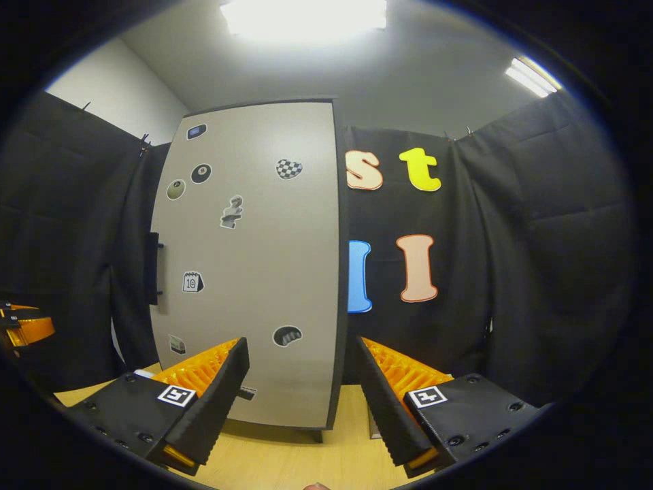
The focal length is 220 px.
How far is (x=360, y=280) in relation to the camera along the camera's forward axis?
765 mm

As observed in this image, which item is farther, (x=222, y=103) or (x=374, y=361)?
(x=222, y=103)

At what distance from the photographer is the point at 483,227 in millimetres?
669

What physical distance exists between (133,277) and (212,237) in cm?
68.3

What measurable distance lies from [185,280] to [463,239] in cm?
85.3

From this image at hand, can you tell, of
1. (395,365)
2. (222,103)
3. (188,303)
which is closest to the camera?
(395,365)

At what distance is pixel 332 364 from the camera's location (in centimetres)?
32.0

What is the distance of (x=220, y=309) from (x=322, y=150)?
1.239ft

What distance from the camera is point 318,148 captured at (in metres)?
0.38

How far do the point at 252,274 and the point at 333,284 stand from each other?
0.442ft

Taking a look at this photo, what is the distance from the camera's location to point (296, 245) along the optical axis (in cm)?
34.9

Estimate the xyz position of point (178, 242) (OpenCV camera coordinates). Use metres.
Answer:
(-0.266, -0.007, 0.327)

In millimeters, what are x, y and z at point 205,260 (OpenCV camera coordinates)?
(-207, 31, 329)

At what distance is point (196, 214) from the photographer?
33.8 centimetres

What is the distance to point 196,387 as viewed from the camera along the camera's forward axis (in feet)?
0.22

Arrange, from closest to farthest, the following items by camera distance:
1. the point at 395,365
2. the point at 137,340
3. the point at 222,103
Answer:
1. the point at 395,365
2. the point at 137,340
3. the point at 222,103

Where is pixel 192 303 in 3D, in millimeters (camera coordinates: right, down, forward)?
(-234, 119, 318)

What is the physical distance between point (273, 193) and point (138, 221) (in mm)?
808

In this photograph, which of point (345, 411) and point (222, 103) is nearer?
point (345, 411)

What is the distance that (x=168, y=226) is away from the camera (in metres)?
0.33

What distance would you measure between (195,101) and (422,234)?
2.54m

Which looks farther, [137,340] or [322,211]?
[137,340]

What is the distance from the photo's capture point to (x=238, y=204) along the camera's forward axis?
34.9 cm
